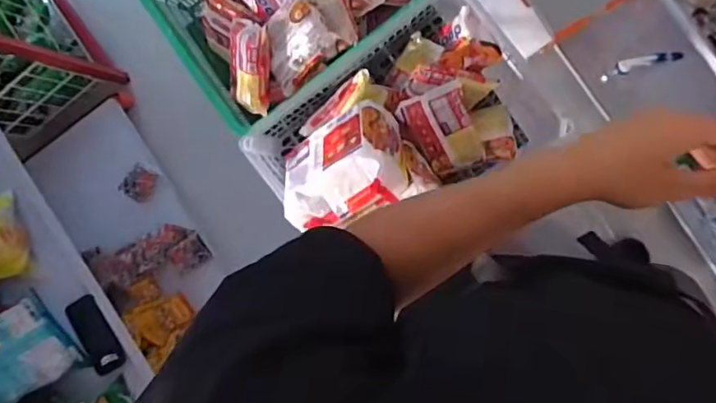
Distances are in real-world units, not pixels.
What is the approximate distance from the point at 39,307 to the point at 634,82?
1233mm

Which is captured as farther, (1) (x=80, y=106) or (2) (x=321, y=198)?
(1) (x=80, y=106)

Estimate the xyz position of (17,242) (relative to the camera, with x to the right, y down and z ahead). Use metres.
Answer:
(-0.600, 0.069, 0.952)

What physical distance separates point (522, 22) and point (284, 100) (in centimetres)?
53.3

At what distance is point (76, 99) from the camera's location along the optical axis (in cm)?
134.2

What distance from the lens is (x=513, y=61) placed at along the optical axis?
2.705 feet

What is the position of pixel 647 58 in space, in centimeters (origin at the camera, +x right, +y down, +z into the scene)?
(58.1, -28.7, 103.4)

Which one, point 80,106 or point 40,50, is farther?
point 80,106

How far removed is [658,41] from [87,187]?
132.0 centimetres

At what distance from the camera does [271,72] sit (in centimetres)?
87.9

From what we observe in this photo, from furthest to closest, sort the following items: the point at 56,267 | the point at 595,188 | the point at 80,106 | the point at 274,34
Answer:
the point at 80,106, the point at 56,267, the point at 274,34, the point at 595,188

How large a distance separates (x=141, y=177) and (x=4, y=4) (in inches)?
19.93

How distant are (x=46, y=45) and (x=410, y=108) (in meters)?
0.977

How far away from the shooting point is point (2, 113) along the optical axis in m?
1.262

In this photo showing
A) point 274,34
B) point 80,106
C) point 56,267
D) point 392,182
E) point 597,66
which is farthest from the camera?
point 80,106

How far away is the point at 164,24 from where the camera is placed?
0.897m

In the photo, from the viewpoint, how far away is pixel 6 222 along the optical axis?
3.046 feet

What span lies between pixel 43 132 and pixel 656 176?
1.441 m

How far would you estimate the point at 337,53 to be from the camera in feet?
2.801

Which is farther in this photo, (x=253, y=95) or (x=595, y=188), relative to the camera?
(x=253, y=95)

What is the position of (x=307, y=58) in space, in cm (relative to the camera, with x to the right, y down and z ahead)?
(-7.9, -22.9, 83.5)

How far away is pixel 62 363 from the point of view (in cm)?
94.7

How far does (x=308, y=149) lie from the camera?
0.853 meters
